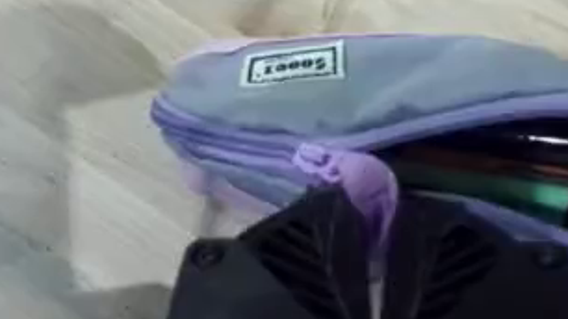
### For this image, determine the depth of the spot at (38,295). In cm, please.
34.3 cm

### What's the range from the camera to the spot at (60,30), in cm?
33.3 cm

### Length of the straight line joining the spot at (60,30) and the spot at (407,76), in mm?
179 mm

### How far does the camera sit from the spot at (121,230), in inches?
13.1 in

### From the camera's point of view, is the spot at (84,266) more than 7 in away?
yes

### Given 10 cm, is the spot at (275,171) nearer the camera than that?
no

